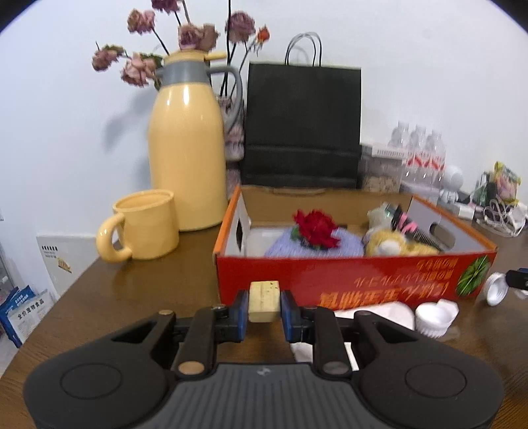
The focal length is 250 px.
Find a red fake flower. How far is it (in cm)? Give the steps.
Position in the image: (315, 228)
Edges: (297, 229), (336, 229)
Apparent size = 336 - 297 = 39 px
Real size ≈ 4.5 cm
Depth = focal length × real size / apparent size = 250 × 4.5 / 39 = 28.8 cm
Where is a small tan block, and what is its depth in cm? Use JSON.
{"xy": [263, 301], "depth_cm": 14.1}
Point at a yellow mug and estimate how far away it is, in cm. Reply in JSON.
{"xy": [145, 227], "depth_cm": 30.4}
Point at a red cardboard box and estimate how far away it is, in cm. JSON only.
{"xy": [346, 277], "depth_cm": 19.9}
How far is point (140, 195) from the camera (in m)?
0.36
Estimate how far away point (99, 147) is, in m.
0.61
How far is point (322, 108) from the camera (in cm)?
47.2
